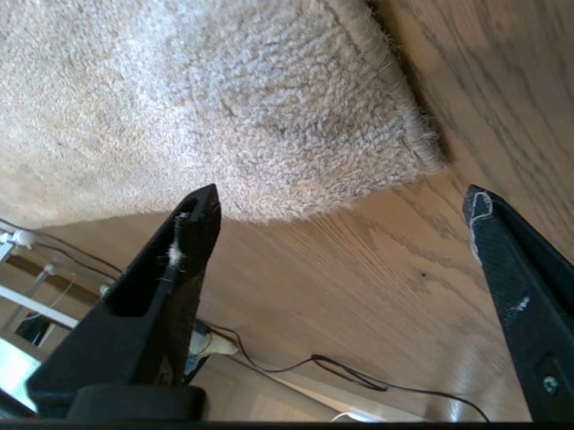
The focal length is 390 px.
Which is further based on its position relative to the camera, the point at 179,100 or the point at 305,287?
the point at 305,287

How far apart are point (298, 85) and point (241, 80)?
29 millimetres

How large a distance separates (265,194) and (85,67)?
0.434 ft

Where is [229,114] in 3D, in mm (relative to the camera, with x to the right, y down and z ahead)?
(-30, -53, 208)

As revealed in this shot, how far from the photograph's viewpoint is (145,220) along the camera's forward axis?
1.623ft

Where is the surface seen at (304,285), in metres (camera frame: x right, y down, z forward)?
(0.021, 0.089, 0.482)

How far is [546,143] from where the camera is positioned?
16.4 centimetres

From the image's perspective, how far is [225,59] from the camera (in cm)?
17.7

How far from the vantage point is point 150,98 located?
0.772 ft

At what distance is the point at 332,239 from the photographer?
1.093 ft

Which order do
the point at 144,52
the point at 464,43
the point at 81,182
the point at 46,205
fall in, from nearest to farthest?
the point at 464,43 < the point at 144,52 < the point at 81,182 < the point at 46,205

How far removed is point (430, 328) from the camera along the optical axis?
0.435 meters

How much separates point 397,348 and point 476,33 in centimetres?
52.0

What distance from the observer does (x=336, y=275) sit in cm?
40.5

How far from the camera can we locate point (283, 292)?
54.4 cm

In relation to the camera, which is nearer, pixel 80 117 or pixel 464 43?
pixel 464 43

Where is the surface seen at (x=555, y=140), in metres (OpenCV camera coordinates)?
(0.116, -0.032, 0.160)

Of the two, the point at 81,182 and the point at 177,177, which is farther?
the point at 81,182

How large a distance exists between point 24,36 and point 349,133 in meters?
0.205

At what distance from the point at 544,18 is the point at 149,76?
0.608 feet

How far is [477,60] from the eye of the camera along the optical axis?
14.5 centimetres

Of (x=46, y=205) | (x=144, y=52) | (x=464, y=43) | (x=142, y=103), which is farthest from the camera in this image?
(x=46, y=205)

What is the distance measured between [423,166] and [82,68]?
0.686 feet
